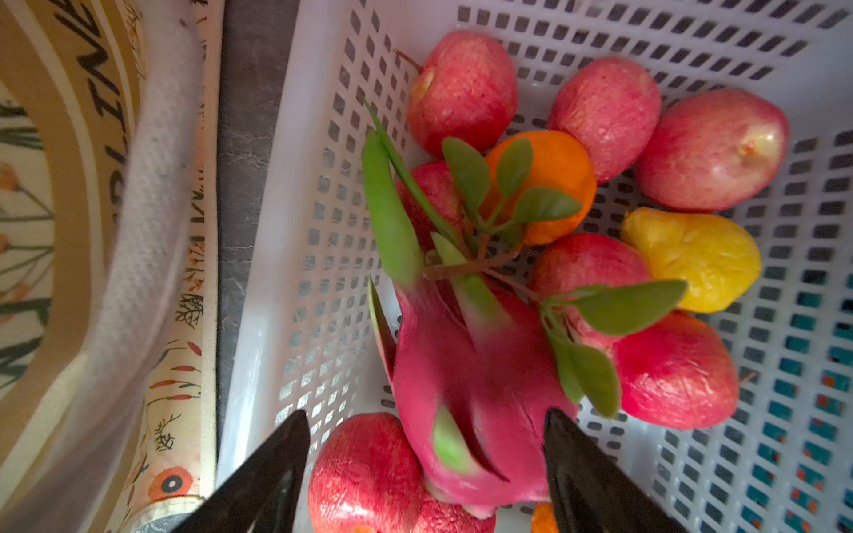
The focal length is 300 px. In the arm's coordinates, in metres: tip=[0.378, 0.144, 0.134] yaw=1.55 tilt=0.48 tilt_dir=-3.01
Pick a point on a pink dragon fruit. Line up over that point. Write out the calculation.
Pink dragon fruit: at (471, 378)
Going straight down, the gripper lands at: (423, 392)
Error right in the image ≈ 0.019 m
Error up in the image ≈ 0.006 m
Image right, in the arm's axes = (cos(yaw), sin(yaw)) = (cos(1.55), sin(1.55)) = (0.021, 1.000)
Image up, in the arm's axes = (-sin(yaw), cos(yaw)) = (-1.000, 0.021)
Move = error right × image right + error up × image up = 0.019 × (0.021, 1.000) + 0.006 × (-1.000, 0.021) = (-0.006, 0.019) m
New position = tip + move = (0.378, 0.144) + (-0.006, 0.019) = (0.372, 0.163) m
Length of the move = √((-0.006)² + 0.019²) = 0.01992 m
Lined up before moving (within 0.02 m)? 0.01992 < 0.02, so yes
